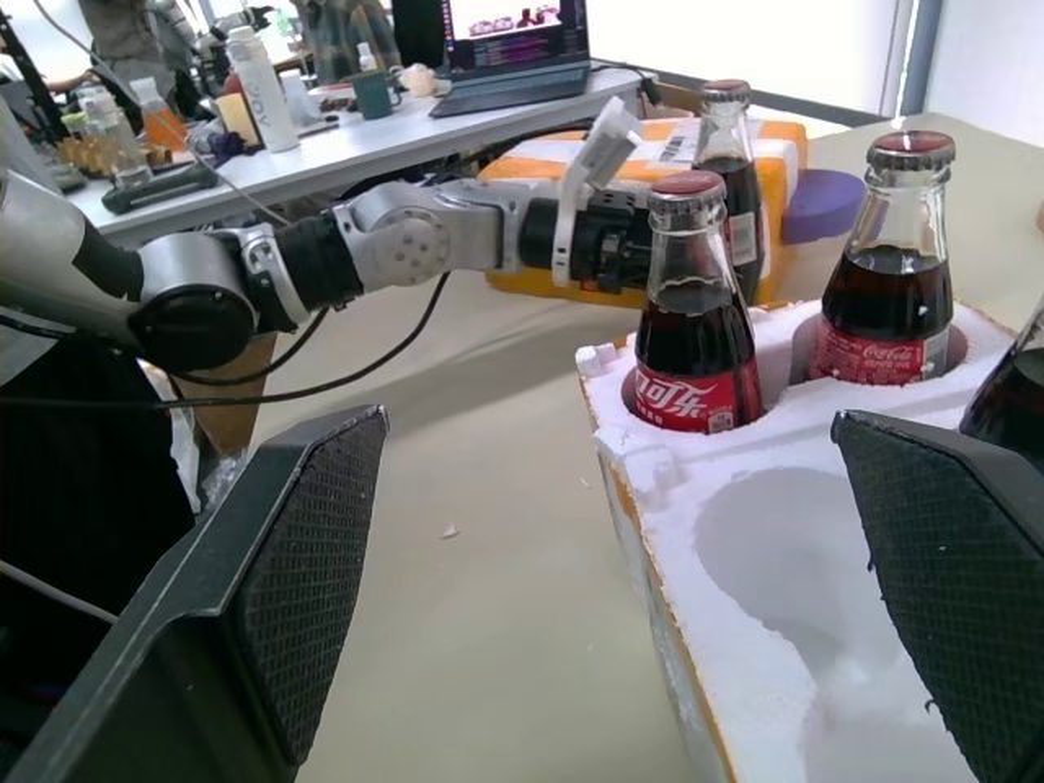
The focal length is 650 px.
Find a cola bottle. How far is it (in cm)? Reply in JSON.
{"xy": [883, 330], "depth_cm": 25.0}
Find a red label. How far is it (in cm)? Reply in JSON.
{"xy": [679, 403], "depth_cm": 25.1}
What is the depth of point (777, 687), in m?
0.168
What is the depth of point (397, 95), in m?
1.568
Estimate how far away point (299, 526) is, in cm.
6.9
